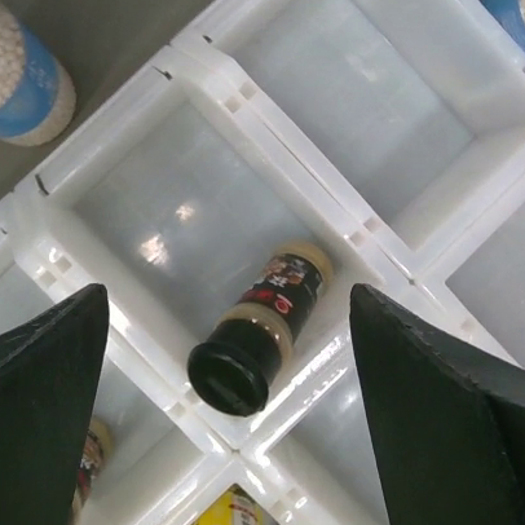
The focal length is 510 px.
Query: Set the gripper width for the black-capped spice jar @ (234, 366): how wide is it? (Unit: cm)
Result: Probably around 3.5 cm.
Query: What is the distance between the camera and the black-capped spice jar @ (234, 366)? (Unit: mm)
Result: It's 222 mm away.
